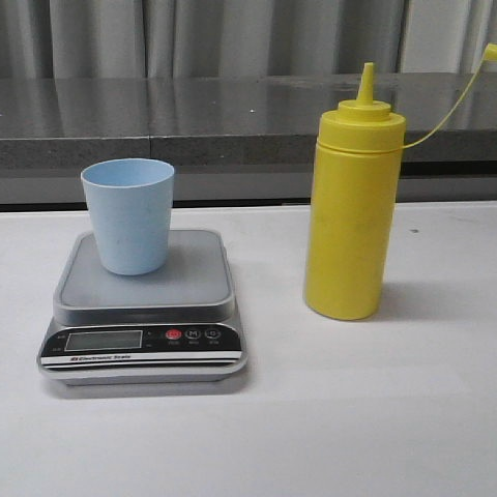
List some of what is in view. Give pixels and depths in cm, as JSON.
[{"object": "grey stone counter ledge", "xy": [447, 119], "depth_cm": 122.7}]
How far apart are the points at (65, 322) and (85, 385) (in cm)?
5.4
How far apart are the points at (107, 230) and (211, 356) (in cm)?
12.9
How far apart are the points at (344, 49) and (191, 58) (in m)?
0.37
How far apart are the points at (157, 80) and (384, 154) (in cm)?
91.8
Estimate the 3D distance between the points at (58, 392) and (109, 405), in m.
0.04
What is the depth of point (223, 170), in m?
0.66
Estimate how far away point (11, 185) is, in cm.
66.4
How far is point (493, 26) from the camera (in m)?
1.17
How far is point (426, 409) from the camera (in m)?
0.33
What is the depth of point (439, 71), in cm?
119.5
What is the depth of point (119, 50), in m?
1.18
